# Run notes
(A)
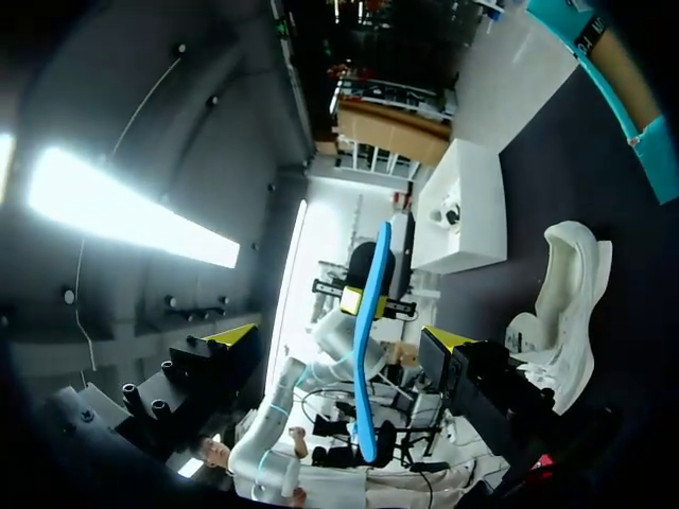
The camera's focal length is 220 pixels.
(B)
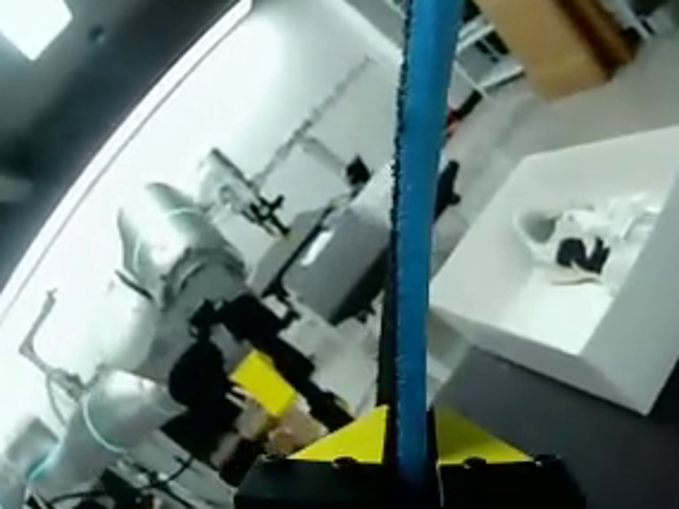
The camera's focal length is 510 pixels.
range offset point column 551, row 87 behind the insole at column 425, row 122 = 3.25m
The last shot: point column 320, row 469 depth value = 0.09m
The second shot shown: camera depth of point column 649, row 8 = 2.48m
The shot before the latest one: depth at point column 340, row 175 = 4.99m
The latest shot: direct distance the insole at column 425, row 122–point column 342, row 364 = 3.40m
